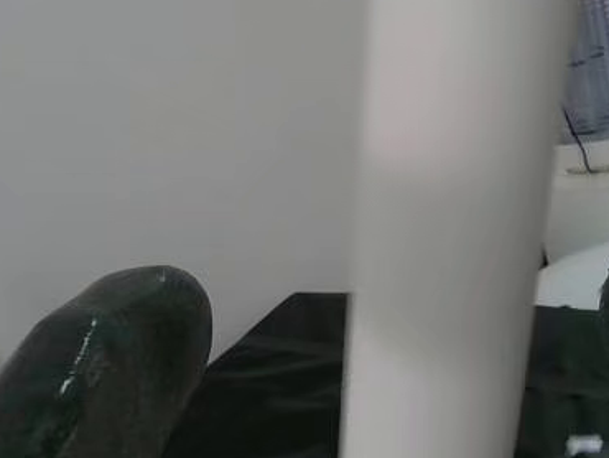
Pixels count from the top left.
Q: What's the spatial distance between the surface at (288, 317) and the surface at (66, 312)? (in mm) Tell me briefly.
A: I get 656 mm.
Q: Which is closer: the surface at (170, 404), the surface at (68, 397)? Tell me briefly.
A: The surface at (68, 397) is the nearer one.
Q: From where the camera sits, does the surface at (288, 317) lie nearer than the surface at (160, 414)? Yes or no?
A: No.
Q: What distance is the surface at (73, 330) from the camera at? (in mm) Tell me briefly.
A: Somewhere near 72 mm.
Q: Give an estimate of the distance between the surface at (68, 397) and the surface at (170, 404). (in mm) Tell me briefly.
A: Just about 30 mm.
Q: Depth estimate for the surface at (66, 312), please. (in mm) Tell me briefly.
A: It's about 76 mm away.
